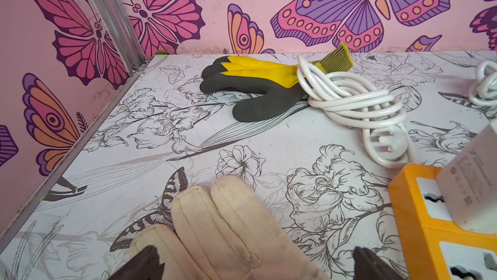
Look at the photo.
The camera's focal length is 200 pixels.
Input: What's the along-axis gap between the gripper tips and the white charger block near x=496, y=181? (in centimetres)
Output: That'd be 3.6 centimeters.
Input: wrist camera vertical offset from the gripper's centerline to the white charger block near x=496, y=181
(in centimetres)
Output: A correction of 1.4 centimeters up.
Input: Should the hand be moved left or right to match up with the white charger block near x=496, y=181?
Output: Right.
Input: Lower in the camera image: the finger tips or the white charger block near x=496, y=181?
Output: In the camera image, the finger tips appear lower than the white charger block near x=496, y=181.
